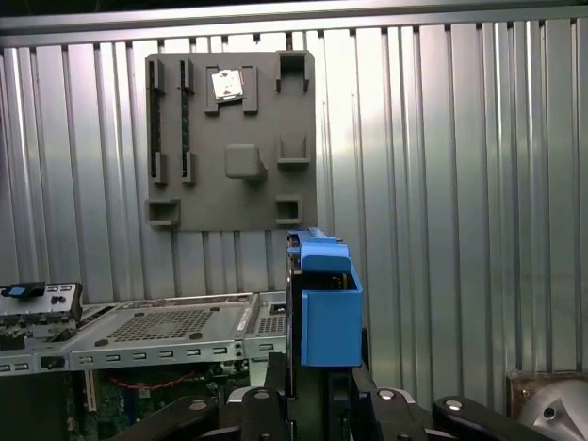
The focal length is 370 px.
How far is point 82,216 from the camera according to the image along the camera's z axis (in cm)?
47.0

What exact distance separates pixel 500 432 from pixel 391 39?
0.473 m

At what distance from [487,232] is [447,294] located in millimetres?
95

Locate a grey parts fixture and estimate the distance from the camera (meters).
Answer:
[227, 135], 0.459 meters

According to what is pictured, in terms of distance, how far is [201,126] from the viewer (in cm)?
45.8

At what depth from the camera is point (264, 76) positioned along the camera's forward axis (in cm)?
45.6

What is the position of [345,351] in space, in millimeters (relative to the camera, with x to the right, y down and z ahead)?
(16, 41, 117)

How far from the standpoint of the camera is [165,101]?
45.4 cm

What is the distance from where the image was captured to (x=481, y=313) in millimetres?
479

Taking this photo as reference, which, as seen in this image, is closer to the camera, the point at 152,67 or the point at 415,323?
the point at 152,67

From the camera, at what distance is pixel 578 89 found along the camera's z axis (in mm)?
472

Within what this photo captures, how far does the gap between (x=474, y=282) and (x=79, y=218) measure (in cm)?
51.2

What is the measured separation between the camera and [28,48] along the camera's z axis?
0.460 metres

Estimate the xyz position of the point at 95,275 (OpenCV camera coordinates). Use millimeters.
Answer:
(-254, 71, 473)

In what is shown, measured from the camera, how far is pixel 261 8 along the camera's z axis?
462 millimetres

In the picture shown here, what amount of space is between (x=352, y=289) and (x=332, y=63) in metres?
0.410

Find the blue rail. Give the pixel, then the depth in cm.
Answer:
(328, 305), 11.6 cm

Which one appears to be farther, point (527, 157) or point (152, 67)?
point (527, 157)
